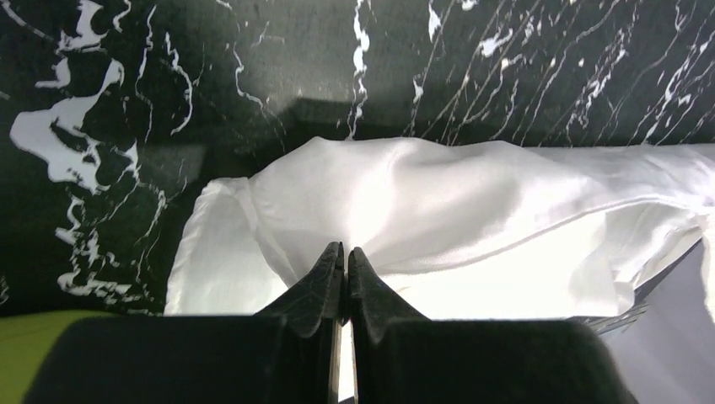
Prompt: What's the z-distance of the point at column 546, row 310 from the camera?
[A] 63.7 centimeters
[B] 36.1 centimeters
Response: [B] 36.1 centimeters

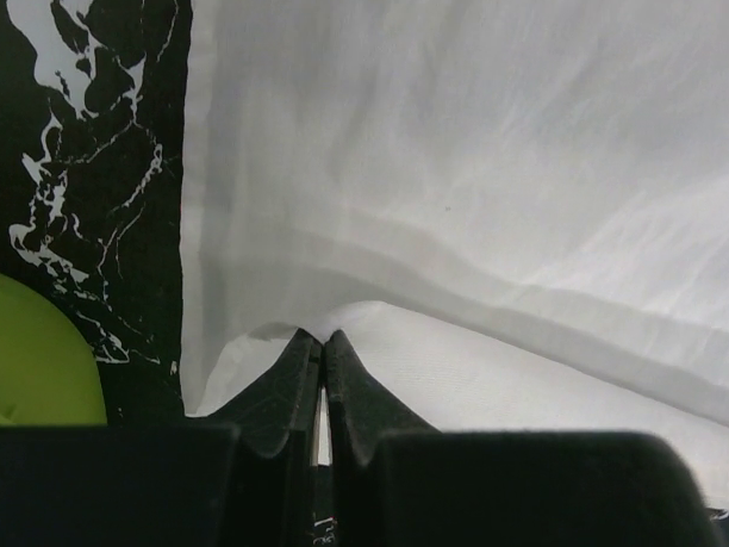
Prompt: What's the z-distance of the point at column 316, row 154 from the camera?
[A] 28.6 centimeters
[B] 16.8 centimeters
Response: [B] 16.8 centimeters

